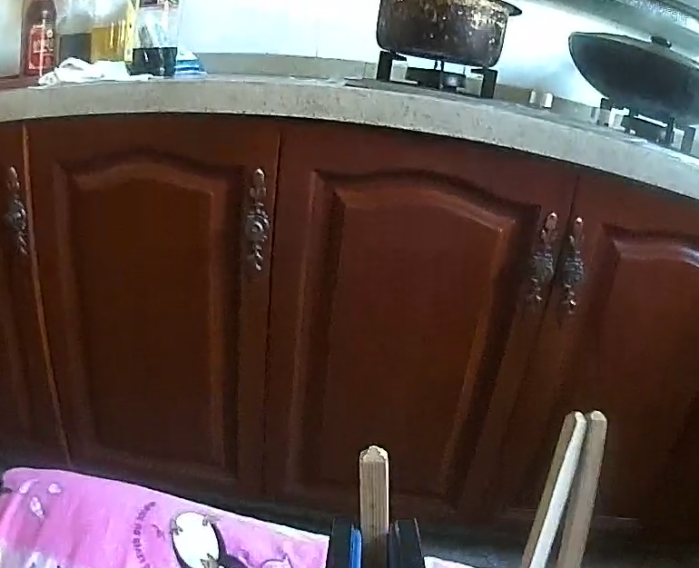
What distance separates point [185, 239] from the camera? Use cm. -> Point [185, 239] has a depth from the camera of 79.2 centimetres.
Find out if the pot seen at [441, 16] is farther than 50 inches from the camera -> No
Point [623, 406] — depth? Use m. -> The depth of point [623, 406] is 0.827 metres.
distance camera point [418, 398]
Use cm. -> Point [418, 398] sits 86.0 centimetres from the camera.
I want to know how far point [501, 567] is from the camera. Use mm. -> Relative to the camera, point [501, 567] sits at a depth of 937 millimetres.
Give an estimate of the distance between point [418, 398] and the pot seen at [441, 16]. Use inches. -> Point [418, 398] and the pot seen at [441, 16] are 24.0 inches apart.
